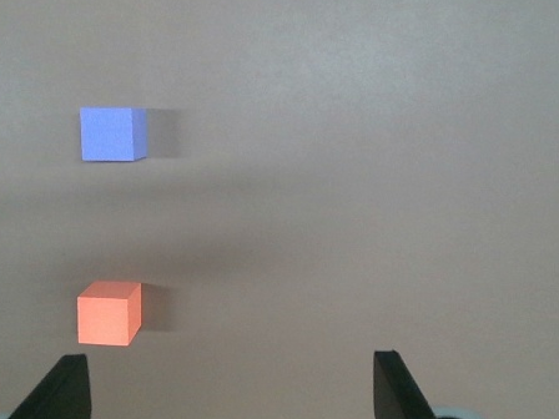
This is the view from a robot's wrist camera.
> Is point (x=495, y=51) or point (x=523, y=363) the nearer one?
point (x=495, y=51)
> Report the depth value at point (x=414, y=114). (in millimetres) Roughly is fine. Digits only.
597
> How far into the scene is point (x=134, y=359), counting from the camera? (in millimetres) Roughly is fine. Digits only.
667
> Straight-line distance, point (x=414, y=114) to point (x=134, y=359)? (in millimetres) Roughly is fine. Digits only.
495
> How far does point (x=85, y=210) sit from point (x=523, y=363)? (in millimetres) Roughly is fine. Digits only.
621
> Distance of point (x=0, y=5) from the lens? (in millimetres) Roughly is fine. Digits only.
563
> What's the camera depth reading for point (x=119, y=86)? (in millimetres) Roughly is fine. Digits only.
585
> Tell me the distance from the viewpoint to point (x=85, y=210). (in millimetres) Roughly is fine. Digits only.
620
